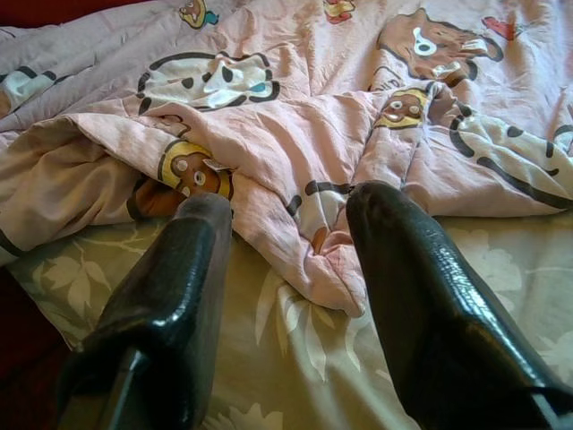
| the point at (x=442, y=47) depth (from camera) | 55 cm |
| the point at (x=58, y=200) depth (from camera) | 33 cm |
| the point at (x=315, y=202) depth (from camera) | 31 cm |
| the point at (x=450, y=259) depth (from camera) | 6 cm |
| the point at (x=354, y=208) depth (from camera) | 10 cm |
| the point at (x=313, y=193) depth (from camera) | 31 cm |
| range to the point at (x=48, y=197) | 33 cm |
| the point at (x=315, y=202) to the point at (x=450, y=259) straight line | 25 cm |
